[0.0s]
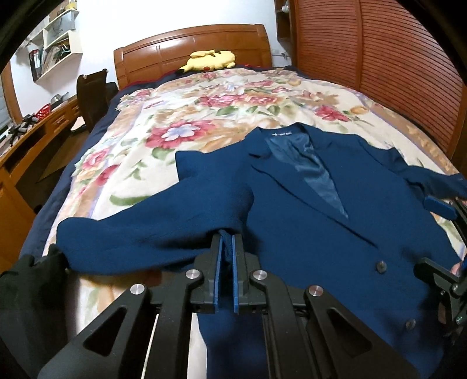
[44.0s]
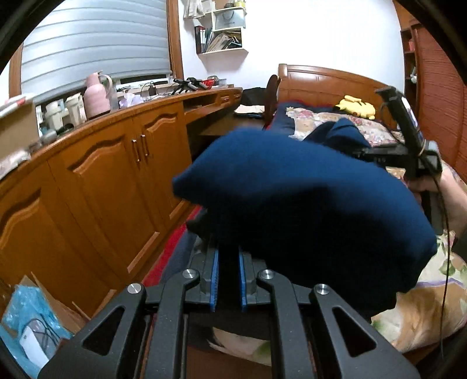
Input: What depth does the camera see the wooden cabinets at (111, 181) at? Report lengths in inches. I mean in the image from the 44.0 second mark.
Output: 22.7 inches
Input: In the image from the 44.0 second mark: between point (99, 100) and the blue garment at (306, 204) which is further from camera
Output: point (99, 100)
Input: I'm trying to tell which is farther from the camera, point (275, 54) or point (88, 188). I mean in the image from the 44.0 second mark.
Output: point (275, 54)
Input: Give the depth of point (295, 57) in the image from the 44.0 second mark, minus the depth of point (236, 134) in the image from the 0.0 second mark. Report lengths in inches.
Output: 37.5 inches
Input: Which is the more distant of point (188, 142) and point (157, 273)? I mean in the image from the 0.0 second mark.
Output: point (188, 142)
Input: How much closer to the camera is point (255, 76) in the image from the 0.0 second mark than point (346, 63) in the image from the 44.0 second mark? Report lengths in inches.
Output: 6.8 inches
